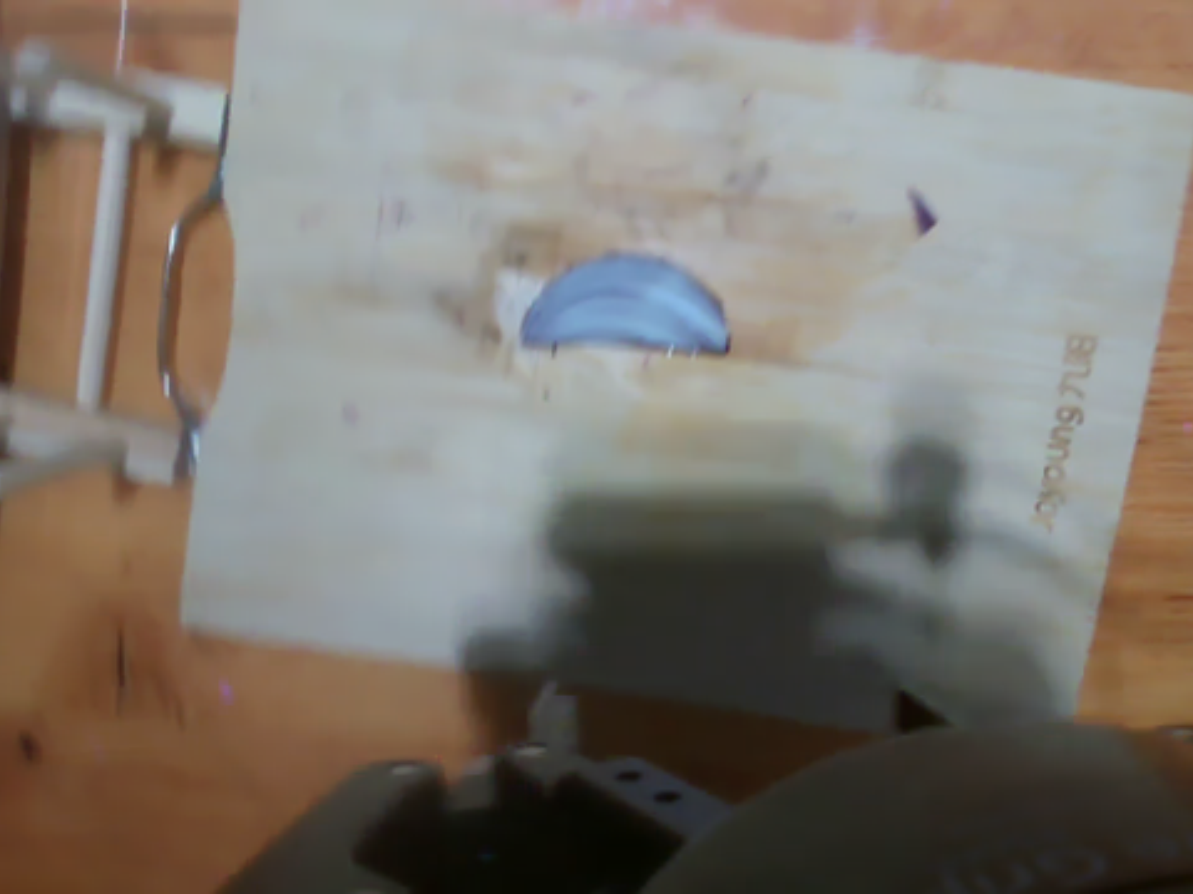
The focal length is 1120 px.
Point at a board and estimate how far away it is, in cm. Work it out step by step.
Position in the image: (784, 530)
Endpoints: (236, 302), (1137, 427)
Apparent size = √((1137 - 236)² + (427 - 302)²) = 910 px
Actual size ≈ 32.3 cm
Distance from the camera = focal length · actual size / apparent size = 1120 · 32.3 / 910 = 39.8 cm
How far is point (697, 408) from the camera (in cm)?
40.1
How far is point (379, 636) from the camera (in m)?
0.42
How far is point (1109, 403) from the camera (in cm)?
39.8
